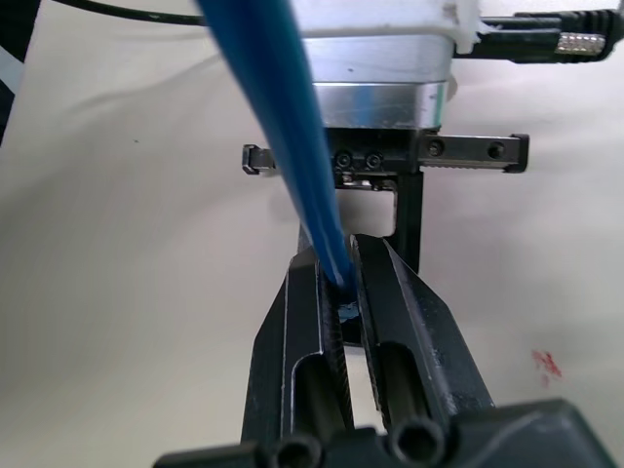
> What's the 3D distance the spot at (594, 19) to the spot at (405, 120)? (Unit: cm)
~5.6 centimetres
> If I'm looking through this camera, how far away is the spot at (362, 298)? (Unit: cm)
~7.2 centimetres
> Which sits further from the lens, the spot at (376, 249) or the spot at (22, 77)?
the spot at (22, 77)
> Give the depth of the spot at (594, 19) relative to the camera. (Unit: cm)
~9.8 centimetres
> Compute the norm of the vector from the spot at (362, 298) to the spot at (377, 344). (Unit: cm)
~1.1 centimetres
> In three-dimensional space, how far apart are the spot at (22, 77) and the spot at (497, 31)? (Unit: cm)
~29.5 centimetres
